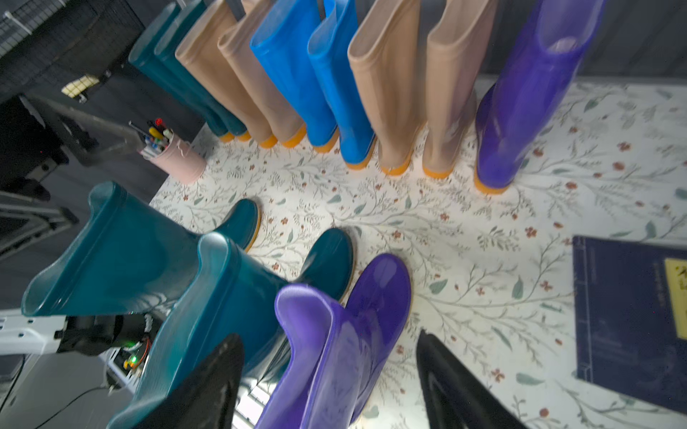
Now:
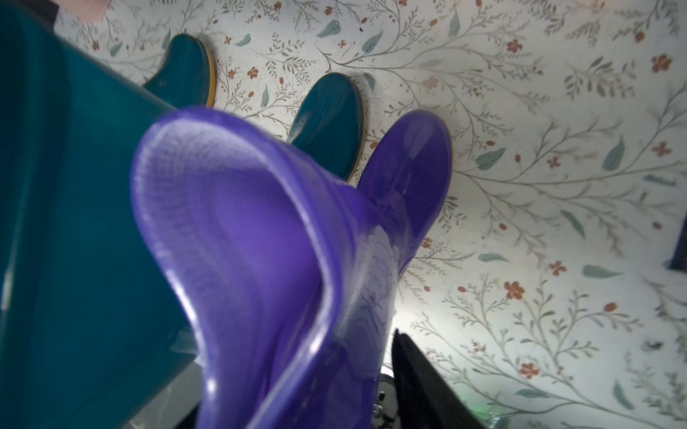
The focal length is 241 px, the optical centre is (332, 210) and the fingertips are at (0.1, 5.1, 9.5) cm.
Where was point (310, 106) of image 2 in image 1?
[319, 246]
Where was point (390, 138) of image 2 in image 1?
[369, 270]
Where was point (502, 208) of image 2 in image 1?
[451, 324]
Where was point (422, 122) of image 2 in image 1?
[388, 263]
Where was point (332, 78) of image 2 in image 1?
[333, 231]
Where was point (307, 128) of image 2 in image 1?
[316, 259]
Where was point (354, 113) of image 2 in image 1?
[347, 252]
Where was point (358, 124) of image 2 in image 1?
[349, 259]
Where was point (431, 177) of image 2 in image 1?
[396, 298]
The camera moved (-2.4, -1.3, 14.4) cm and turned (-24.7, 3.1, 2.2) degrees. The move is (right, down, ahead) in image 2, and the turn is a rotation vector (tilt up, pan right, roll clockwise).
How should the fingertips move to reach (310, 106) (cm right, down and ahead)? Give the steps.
Same point in image 1: (319, 246)
Lens distortion: small, but non-square pixels can throw off triangulation
Depth ~ 27.0 cm
Right of the camera ~ -2.5 cm
Down from the camera ~ -10.8 cm
From the fingertips = (right, down, depth) - fingertips = (-2.5, -10.8, 27.0) - (0.1, 5.1, 9.5) = (-2.6, -15.9, 17.5) cm
Would closing now pinch that exact spot? no
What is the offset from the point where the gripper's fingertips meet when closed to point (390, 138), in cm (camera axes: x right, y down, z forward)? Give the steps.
Same point in image 1: (369, 270)
Lens distortion: small
Without the rotation = (369, 270) rotated by (24.7, -3.1, -2.2) degrees = (355, 163)
Parallax in x = 355 - 390 = -35 px
Pixels from centre = 355 - 332 = 23 px
Depth = (focal length * move right - pixels from centre * move ahead) / parallax = (241 * (-2.4) - 23 * 14.4) / (-35) = (-578.4 - 331.2) / (-35) = -909.6 / (-35) = 26.0 cm
Right of the camera ~ 6.3 cm
Down from the camera ~ -7.3 cm
From the fingertips = (right, down, depth) - fingertips = (6.3, -7.3, 26.0) - (0.1, 5.1, 9.5) = (6.2, -12.4, 16.5) cm
Would closing now pinch that exact spot? no
